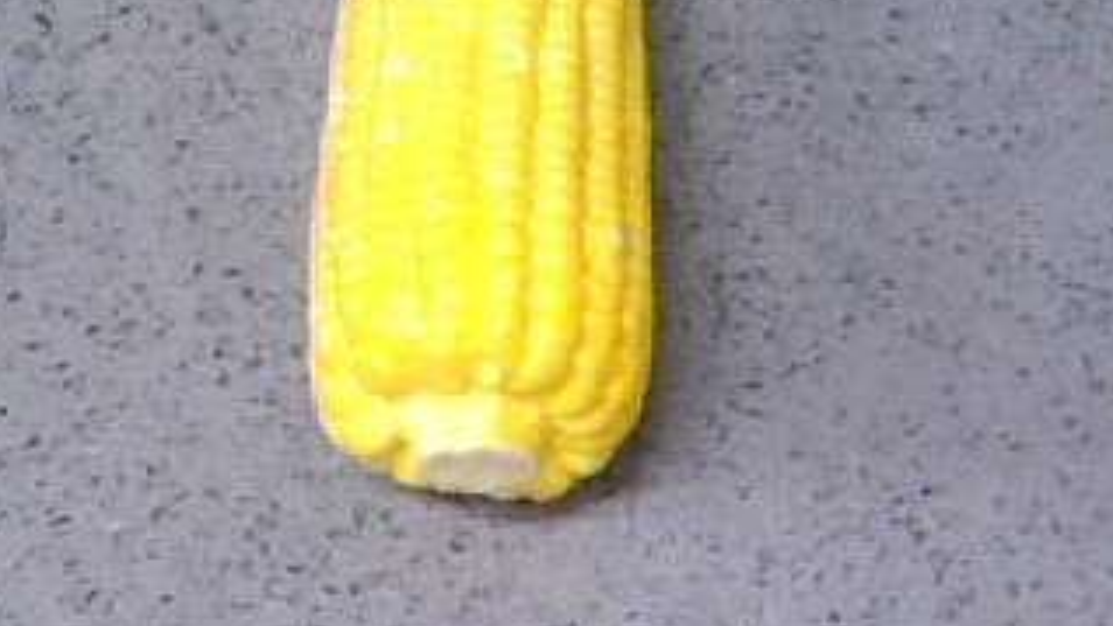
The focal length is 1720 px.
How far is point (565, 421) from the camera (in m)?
0.245
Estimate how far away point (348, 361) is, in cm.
24.5
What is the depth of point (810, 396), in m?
0.280
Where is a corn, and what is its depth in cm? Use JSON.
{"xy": [481, 323], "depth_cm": 23.7}
